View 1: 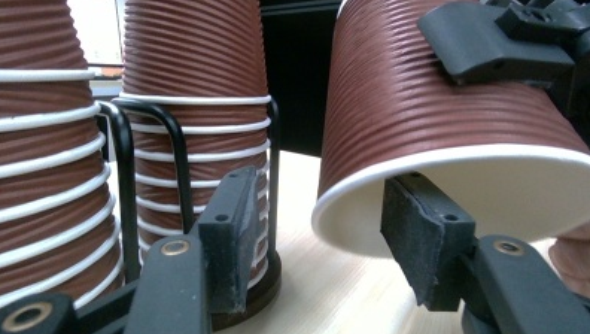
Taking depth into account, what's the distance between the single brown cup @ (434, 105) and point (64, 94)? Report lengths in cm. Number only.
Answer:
12.1
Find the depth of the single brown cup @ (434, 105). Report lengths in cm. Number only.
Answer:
8.7
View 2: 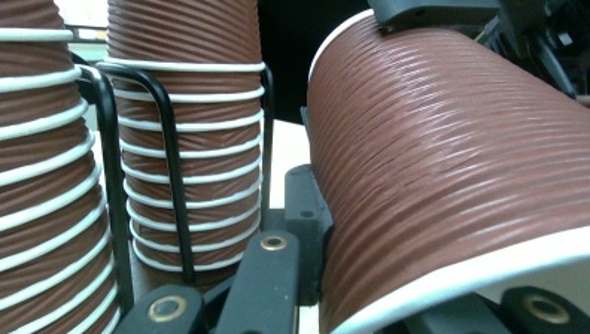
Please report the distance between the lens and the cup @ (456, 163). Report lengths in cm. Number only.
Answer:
6.4
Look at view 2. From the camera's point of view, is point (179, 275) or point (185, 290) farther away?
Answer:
point (179, 275)
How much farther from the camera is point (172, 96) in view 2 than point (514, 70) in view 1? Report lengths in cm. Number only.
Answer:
6.4
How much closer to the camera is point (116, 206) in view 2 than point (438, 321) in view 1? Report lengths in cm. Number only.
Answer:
6.3
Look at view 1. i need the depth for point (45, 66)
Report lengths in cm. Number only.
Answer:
10.5
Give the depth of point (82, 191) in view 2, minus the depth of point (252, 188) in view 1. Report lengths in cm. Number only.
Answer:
2.4
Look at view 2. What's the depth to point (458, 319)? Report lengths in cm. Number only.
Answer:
5.3
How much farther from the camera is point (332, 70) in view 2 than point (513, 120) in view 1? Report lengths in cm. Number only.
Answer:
4.0
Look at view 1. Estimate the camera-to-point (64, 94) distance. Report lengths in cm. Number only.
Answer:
11.2
